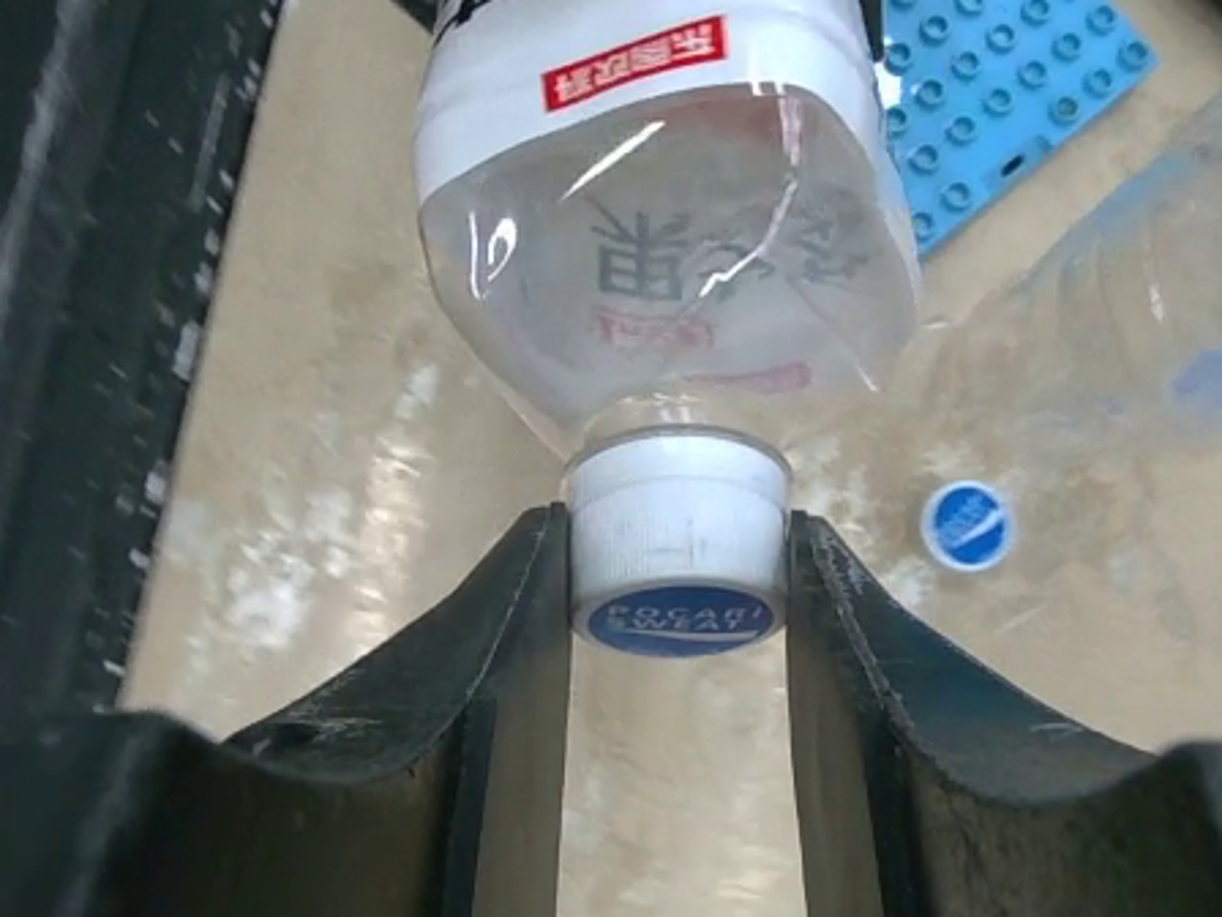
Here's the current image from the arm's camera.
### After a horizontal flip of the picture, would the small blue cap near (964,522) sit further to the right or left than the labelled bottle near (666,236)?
Left.

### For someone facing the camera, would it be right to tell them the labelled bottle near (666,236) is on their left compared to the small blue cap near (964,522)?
No.

